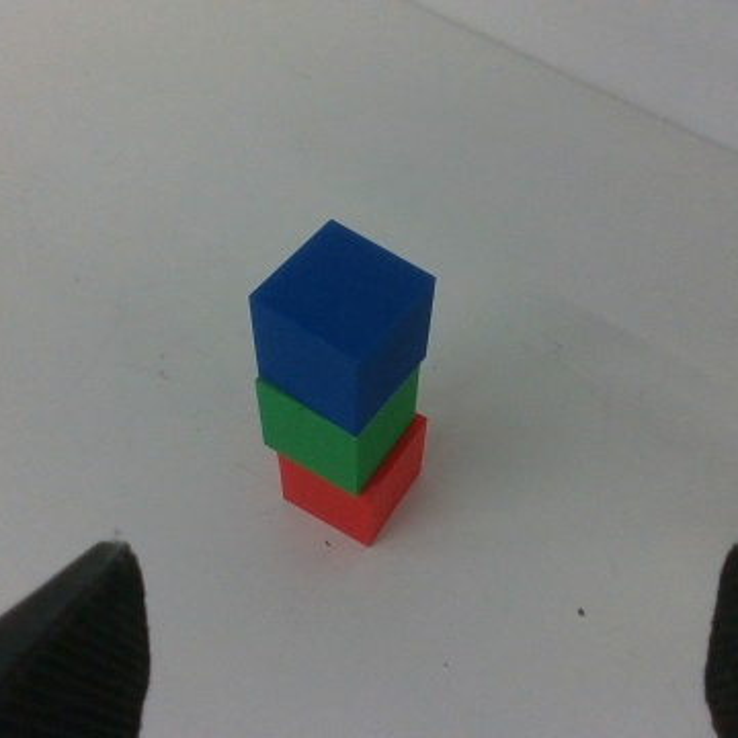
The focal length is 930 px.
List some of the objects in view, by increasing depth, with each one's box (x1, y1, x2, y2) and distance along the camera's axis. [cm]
blue cube: [250, 221, 435, 435], 33.2 cm
green cube: [256, 369, 418, 494], 38.0 cm
red cube: [279, 414, 426, 545], 42.6 cm

